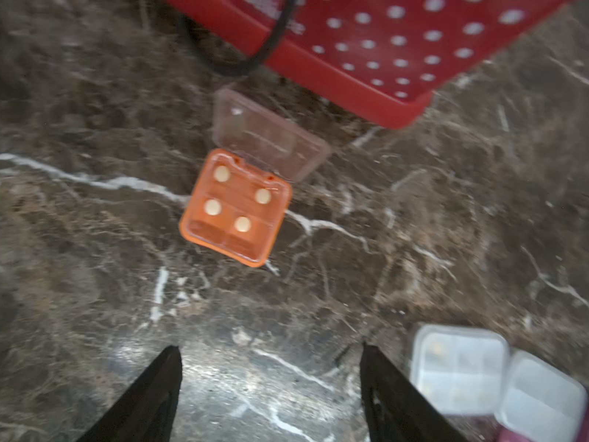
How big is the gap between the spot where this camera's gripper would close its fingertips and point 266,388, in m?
0.136

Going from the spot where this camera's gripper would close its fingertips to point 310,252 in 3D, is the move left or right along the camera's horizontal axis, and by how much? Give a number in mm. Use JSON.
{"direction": "right", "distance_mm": 22}

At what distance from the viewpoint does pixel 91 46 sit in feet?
0.541

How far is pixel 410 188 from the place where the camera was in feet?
0.809

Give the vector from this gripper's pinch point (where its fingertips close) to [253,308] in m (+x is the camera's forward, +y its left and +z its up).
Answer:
(0.106, 0.025, -0.017)

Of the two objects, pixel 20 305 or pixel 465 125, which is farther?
pixel 465 125

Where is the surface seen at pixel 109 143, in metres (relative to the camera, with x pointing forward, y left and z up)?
(0.169, 0.136, 0.053)

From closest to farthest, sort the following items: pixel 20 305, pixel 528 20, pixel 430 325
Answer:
pixel 528 20, pixel 20 305, pixel 430 325

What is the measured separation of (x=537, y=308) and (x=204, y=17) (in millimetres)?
412

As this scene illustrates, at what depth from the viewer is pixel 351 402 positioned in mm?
227

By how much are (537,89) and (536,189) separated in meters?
0.101

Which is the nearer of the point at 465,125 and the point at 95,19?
the point at 95,19

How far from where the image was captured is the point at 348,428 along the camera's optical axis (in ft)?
0.744

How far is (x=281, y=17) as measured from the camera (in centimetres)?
11.7

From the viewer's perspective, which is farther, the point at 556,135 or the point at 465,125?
the point at 556,135

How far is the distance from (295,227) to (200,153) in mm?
96

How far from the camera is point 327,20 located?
148 millimetres

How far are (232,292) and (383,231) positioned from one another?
14.4 cm

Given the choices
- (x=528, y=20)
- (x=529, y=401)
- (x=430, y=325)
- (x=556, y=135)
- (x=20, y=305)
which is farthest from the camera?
(x=556, y=135)

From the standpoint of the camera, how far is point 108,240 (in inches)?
6.63

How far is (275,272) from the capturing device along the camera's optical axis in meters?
0.206

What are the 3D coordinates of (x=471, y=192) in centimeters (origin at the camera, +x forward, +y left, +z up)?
(26.9, -17.5, 2.7)

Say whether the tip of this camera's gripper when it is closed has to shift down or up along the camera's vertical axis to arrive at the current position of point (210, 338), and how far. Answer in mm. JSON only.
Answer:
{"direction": "down", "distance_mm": 37}

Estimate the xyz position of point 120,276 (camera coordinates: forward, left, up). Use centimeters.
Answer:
(17.1, 13.0, -3.8)

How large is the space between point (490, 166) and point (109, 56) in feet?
1.168

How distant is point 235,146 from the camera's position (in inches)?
7.23

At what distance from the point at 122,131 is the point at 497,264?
367mm
